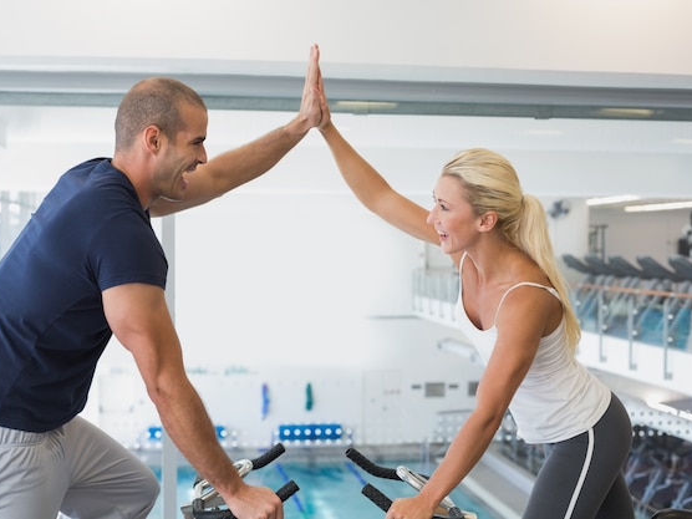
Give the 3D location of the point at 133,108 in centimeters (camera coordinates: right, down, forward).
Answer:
(-51, -36, 196)

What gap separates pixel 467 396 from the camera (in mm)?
3333

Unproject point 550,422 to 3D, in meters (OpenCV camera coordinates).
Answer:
(0.59, 0.47, 2.35)

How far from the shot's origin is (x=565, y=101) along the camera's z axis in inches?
132

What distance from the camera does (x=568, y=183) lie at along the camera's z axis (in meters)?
3.41

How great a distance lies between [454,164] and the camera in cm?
228

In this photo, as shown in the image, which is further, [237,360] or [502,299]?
[237,360]

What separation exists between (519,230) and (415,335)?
106 cm

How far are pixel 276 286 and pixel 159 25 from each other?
1.09 meters

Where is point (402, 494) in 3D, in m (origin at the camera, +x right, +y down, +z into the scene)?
(0.23, 0.97, 3.35)

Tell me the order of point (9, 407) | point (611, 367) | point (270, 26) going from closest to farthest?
point (9, 407) → point (270, 26) → point (611, 367)

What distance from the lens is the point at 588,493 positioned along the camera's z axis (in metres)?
2.28

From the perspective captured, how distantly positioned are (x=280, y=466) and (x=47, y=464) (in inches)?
54.8

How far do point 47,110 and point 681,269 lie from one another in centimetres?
262

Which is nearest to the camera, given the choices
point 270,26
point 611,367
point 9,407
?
point 9,407

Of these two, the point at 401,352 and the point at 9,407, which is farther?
the point at 401,352

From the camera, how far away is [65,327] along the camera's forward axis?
1.90 m

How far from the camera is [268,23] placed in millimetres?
2883

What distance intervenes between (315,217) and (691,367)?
1.84 metres

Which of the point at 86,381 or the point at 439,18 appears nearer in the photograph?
the point at 86,381

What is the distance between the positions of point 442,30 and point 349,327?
121 centimetres

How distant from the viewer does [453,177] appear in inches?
89.7

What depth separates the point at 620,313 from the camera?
3.80 meters
